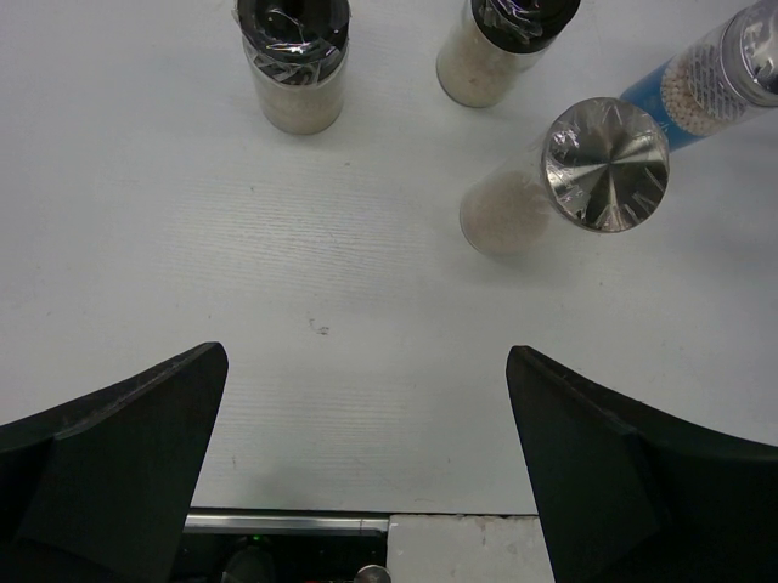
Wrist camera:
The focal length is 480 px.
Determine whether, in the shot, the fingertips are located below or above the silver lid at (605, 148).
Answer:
Below.
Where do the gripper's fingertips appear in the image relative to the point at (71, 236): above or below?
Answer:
Below.
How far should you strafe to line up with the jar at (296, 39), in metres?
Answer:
0.042 metres to the left.
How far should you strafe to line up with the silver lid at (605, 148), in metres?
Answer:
0.113 metres to the right.
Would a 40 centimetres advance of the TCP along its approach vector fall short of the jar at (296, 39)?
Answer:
No.
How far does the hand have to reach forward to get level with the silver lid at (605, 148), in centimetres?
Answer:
~12.1 centimetres.
